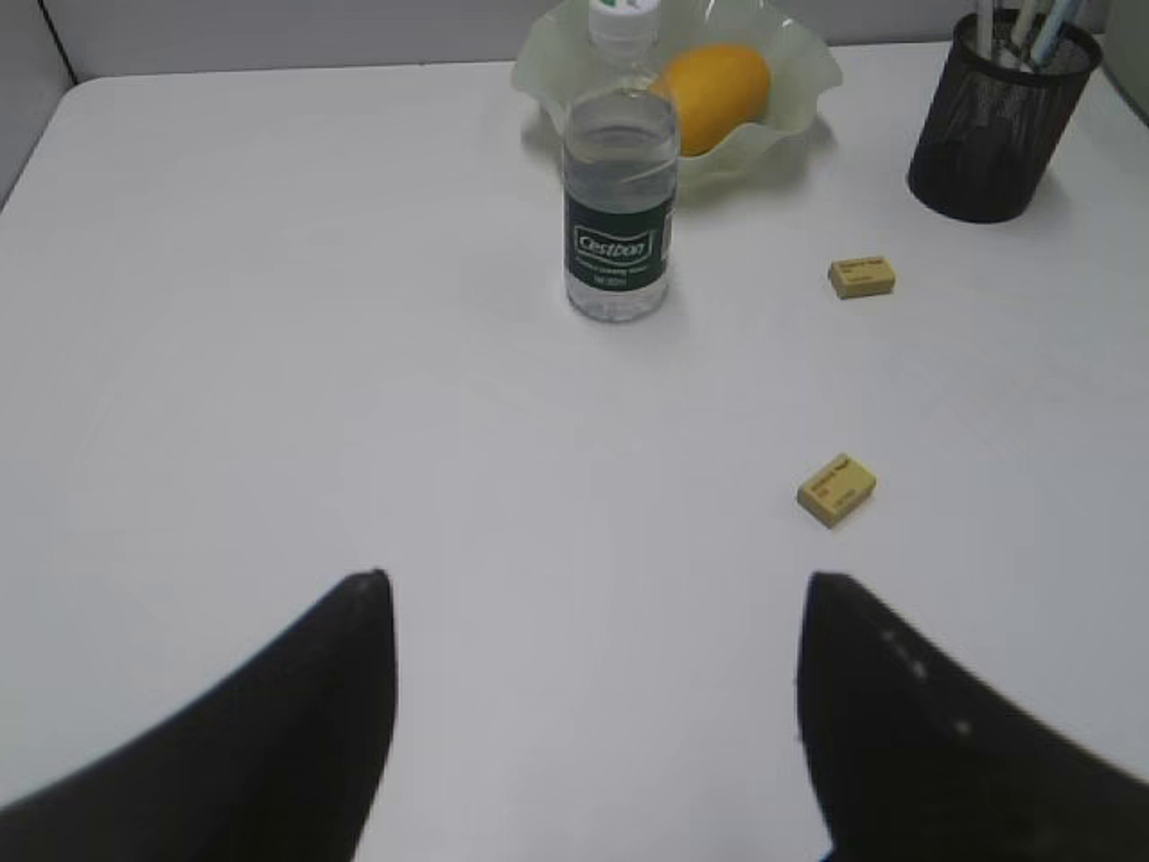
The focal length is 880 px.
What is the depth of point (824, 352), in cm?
47.2
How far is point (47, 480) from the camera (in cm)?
40.9
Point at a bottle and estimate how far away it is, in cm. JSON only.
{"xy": [620, 130], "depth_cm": 40.5}
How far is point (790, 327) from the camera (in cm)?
48.5
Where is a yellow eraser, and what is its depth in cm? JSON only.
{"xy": [844, 483], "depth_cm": 39.5}
